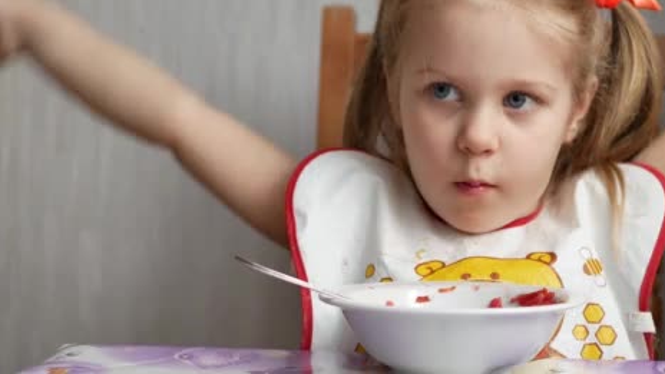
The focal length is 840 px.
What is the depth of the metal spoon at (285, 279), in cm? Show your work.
Edge pixels: (234, 258), (347, 300)
Actual span parallel to the image plane ≈ 7.8 cm
Apparent span = √((347 − 234)² + (300 − 258)²) = 121 px
Distance from the camera = focal length × actual span / apparent span = 840 × 7.8 / 121 = 54.1 cm
